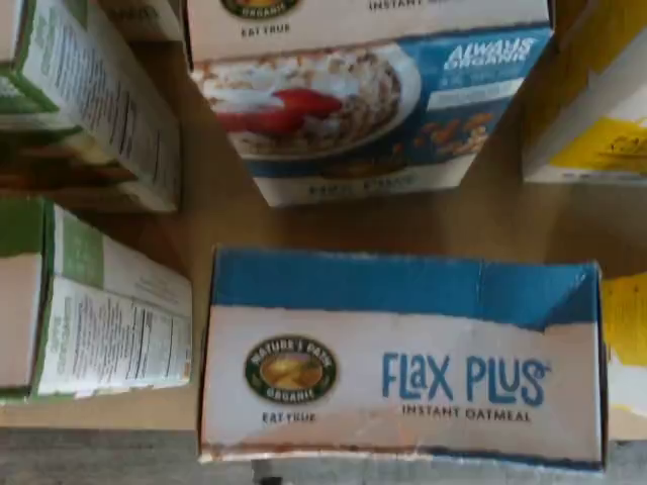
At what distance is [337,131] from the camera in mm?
274

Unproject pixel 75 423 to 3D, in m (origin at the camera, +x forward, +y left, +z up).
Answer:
(0.388, 0.162, -0.107)

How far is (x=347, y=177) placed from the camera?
0.340 metres

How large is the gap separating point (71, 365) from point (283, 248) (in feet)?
0.655

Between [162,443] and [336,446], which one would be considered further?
[162,443]

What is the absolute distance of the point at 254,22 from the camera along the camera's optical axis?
0.211 meters

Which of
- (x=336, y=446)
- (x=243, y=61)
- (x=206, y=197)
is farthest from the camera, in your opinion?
(x=206, y=197)

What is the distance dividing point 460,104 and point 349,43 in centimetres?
7.0

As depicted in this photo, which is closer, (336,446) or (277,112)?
(336,446)

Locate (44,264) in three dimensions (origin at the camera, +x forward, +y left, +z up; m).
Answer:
(0.199, 0.093, -0.003)

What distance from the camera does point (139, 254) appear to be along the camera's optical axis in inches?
11.60

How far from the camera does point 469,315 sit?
0.198 m

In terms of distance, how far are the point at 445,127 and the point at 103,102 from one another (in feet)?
0.522

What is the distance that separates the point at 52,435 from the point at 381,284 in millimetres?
373

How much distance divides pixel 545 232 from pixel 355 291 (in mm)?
244

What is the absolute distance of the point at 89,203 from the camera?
36.8cm

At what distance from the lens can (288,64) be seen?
214 mm

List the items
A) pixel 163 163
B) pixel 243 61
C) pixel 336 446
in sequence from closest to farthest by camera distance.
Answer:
1. pixel 336 446
2. pixel 243 61
3. pixel 163 163

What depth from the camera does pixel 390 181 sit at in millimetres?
360

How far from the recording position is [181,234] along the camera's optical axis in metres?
0.403

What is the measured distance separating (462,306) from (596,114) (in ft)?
0.497

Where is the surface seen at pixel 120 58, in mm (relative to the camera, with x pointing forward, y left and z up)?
(306, 105, 98)

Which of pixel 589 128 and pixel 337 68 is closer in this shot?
pixel 337 68
